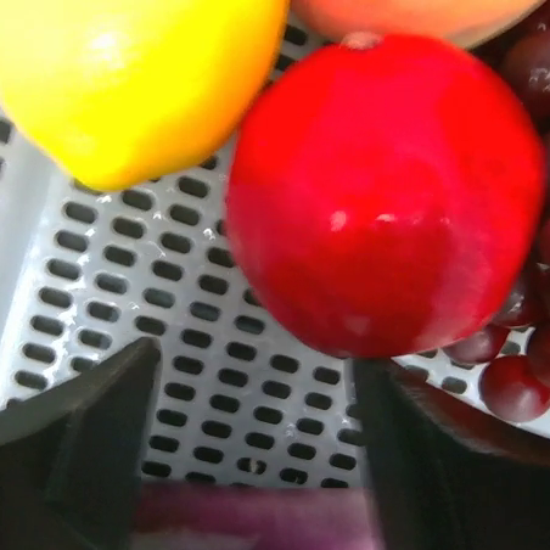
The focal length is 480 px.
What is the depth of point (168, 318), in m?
0.159
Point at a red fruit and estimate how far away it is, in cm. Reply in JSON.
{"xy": [383, 201], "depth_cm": 9.2}
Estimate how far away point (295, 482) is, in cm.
17.1
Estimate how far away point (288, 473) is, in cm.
17.2
